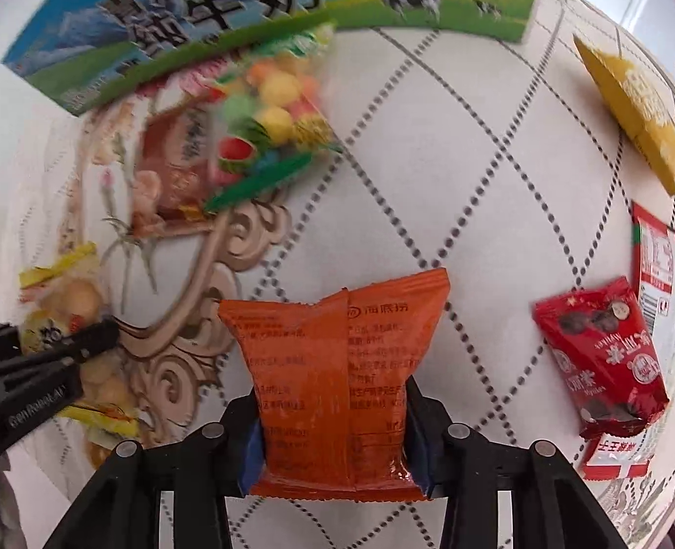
[request] Calculate the distance from the surface at 306,123 to the surface at 343,442.
[reply] Approximately 5.4 inches.
[request] Calculate the distance from the surface at 443,505 to the surface at 246,150.
[reply] Approximately 8.3 inches.
[request] Calculate the distance from the surface at 488,84 to the surface at 418,56.
[reply] Approximately 1.7 inches.
[request] If you measured from the camera, would the surface at 343,442 or the surface at 246,150 be closer?
[reply] The surface at 343,442.
[request] Depth of the surface at 443,505 from the viewer?
[reply] Approximately 4.6 inches.
